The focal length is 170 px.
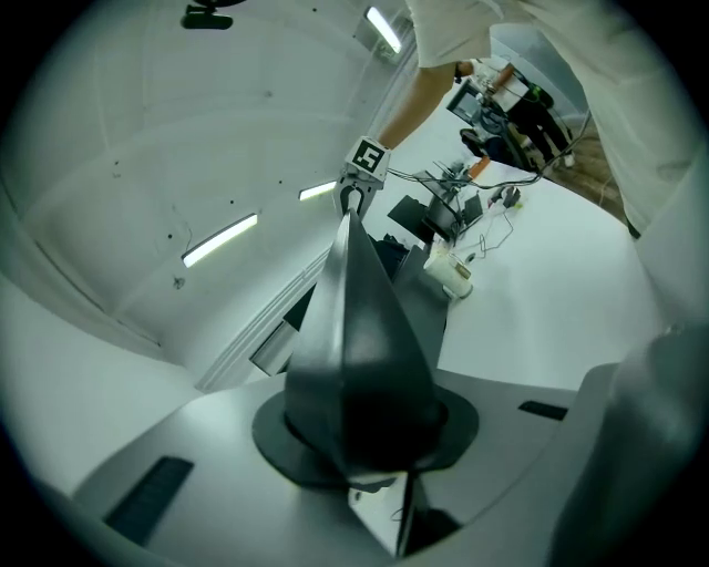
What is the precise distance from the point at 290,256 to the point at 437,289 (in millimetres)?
3509

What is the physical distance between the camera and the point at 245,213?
255.8 cm

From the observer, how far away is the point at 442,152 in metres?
2.594

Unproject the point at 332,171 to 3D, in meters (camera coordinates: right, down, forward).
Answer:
(-0.611, -2.816, 3.925)

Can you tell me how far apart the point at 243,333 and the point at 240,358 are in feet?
1.463

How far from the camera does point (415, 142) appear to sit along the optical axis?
2.727m

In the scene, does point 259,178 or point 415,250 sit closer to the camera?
point 415,250

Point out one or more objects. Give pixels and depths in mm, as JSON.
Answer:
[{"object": "keyboard", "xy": [472, 208], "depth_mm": 969}]

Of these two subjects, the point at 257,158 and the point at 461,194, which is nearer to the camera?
the point at 461,194

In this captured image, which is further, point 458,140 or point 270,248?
point 270,248

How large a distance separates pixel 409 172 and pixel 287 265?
130.71 inches

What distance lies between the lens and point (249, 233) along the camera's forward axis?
2.852 m

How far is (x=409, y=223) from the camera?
1.124m

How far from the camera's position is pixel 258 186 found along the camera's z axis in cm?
247.7

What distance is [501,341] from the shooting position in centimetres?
31.4

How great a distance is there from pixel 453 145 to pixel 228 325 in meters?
5.201

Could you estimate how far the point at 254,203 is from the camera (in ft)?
8.542

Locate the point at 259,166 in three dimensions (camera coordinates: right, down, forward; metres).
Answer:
(-1.590, -1.854, 2.244)
